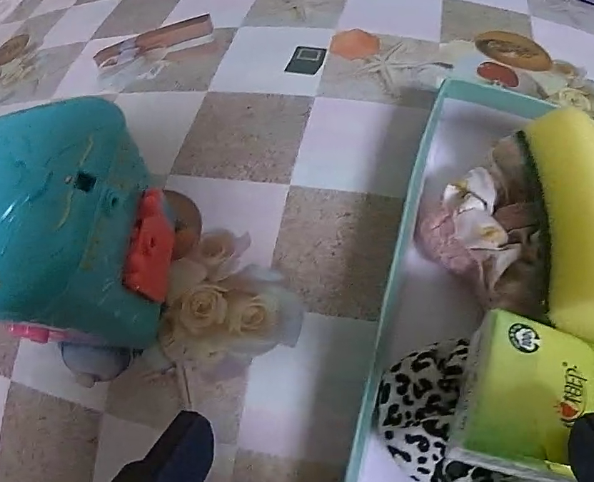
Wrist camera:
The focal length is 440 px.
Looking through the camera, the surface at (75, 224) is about 5 inches away.
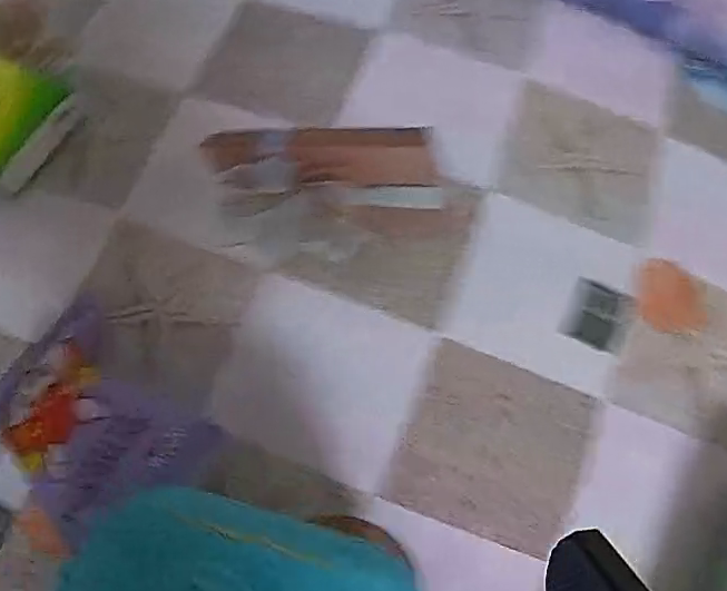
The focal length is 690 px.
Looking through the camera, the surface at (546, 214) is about 10 inches away.
